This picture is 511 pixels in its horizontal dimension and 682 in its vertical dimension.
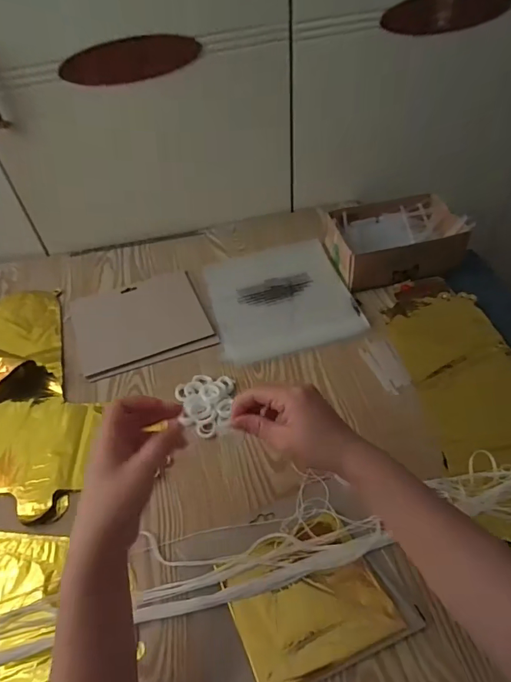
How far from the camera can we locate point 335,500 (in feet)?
1.542

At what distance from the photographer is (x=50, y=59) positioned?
638 millimetres

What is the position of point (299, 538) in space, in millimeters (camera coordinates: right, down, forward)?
(45, 205, 441)

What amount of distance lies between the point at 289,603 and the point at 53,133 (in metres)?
0.703

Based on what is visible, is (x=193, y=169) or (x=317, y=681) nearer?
(x=317, y=681)

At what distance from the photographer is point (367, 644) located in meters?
0.373

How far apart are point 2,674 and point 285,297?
573mm

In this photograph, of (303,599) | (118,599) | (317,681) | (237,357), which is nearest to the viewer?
(118,599)

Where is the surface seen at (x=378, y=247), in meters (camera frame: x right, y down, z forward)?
(0.189, -0.140, 0.695)

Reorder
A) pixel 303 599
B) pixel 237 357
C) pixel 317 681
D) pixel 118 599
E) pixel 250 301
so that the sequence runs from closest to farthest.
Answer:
pixel 118 599 → pixel 317 681 → pixel 303 599 → pixel 237 357 → pixel 250 301

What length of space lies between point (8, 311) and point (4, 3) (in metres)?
0.406

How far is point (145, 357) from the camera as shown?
2.082 feet

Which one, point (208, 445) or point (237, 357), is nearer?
point (208, 445)

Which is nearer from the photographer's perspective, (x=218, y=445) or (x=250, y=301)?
(x=218, y=445)

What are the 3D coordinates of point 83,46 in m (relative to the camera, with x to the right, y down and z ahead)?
(-0.240, -0.404, 0.645)

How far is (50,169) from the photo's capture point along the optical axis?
2.307ft

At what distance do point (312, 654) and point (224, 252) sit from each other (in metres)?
0.621

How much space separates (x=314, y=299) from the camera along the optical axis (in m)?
0.693

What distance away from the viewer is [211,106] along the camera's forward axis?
2.296 ft

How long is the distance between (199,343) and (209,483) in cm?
21.8

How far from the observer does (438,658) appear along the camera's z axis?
368mm

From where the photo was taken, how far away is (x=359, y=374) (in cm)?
59.1

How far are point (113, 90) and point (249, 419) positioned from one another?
1.796 feet
